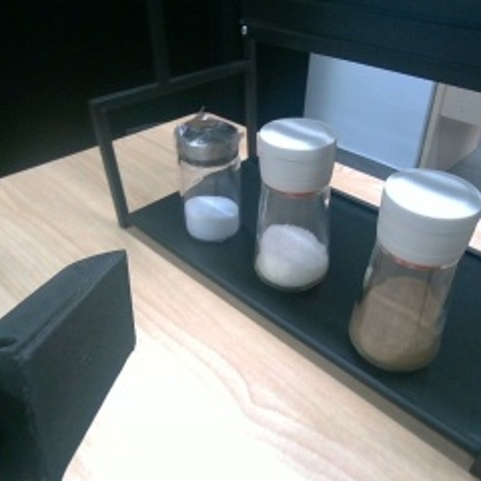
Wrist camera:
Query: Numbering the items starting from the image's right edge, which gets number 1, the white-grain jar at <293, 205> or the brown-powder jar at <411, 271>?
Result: The brown-powder jar.
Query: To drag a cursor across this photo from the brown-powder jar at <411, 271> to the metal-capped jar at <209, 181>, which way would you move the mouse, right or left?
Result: Left.
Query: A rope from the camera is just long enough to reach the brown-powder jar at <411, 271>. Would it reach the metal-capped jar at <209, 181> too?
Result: No.
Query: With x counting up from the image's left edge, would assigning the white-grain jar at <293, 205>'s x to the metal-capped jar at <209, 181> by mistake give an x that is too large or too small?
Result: Too large.
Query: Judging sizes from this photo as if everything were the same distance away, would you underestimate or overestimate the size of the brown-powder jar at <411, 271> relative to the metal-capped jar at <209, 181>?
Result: Overestimate.
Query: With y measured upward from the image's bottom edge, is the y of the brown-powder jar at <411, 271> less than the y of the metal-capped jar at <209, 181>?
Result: Yes.
